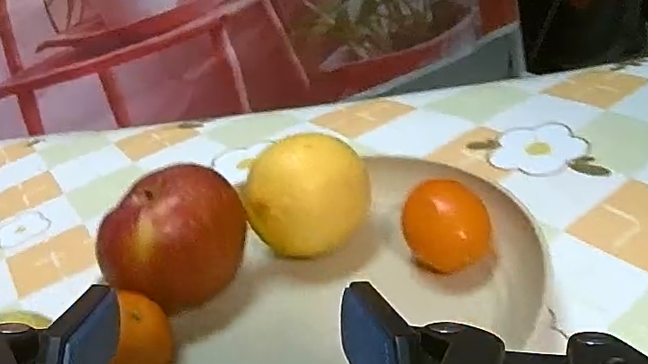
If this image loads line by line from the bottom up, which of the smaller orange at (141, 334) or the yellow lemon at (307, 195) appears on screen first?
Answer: the smaller orange
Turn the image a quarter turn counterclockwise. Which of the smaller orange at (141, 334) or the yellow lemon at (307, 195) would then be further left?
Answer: the yellow lemon
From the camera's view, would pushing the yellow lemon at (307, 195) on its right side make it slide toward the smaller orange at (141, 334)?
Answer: yes
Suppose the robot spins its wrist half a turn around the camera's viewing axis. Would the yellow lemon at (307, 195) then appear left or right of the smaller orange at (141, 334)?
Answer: left
